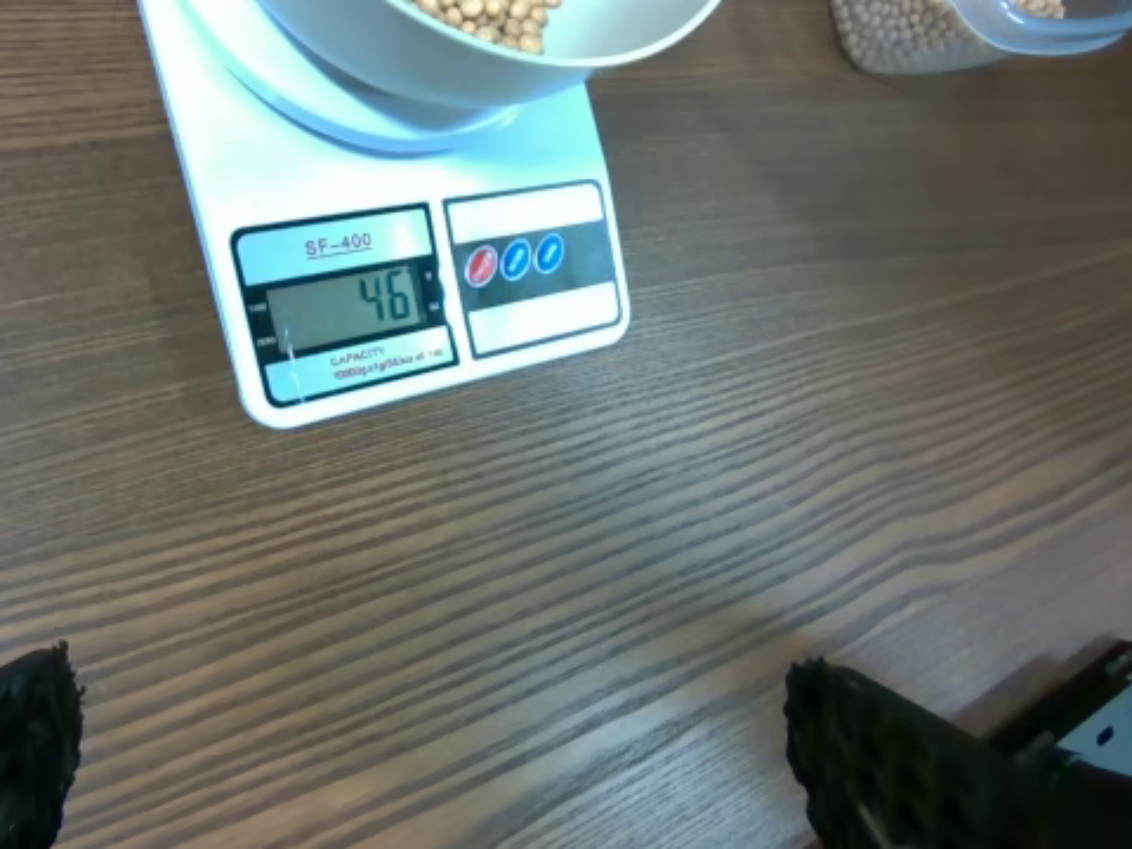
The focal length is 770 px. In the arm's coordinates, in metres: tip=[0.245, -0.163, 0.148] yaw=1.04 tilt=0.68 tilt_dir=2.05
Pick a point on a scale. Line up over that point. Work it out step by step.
Scale: pixel (411, 227)
Spot straight below the gripper: (246, 581)
Offset right in the picture ≈ 0.044 m
Offset up in the picture ≈ 0.116 m
Picture right, in the arm's axes = (cos(yaw), sin(yaw)) = (cos(1.04), sin(1.04)) = (0.506, 0.862)
Picture up, in the arm's axes = (-sin(yaw), cos(yaw)) = (-0.862, 0.506)
Move = offset right × picture right + offset up × picture up = 0.044 × (0.506, 0.862) + 0.116 × (-0.862, 0.506) = (-0.078, 0.097) m
New position = tip + move = (0.245, -0.163) + (-0.078, 0.097) = (0.167, -0.066) m
Distance to move = √((-0.078)² + 0.097²) = 0.124 m
Lined up before the move (within 0.02 m)? 0.124 ≥ 0.02, so no
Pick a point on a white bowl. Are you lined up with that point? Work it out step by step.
White bowl: pixel (373, 36)
Spot straight below the gripper: (246, 581)
Offset right in the picture ≈ 0.010 m
Offset up in the picture ≈ 0.137 m
Picture right, in the arm's axes = (cos(yaw), sin(yaw)) = (cos(1.04), sin(1.04)) = (0.506, 0.862)
Picture up, in the arm's axes = (-sin(yaw), cos(yaw)) = (-0.862, 0.506)
Move = offset right × picture right + offset up × picture up = 0.010 × (0.506, 0.862) + 0.137 × (-0.862, 0.506) = (-0.113, 0.078) m
New position = tip + move = (0.245, -0.163) + (-0.113, 0.078) = (0.132, -0.085) m
Distance to move = √((-0.113)² + 0.078²) = 0.137 m
Lined up (within 0.02 m)? 0.137 ≥ 0.02, so no
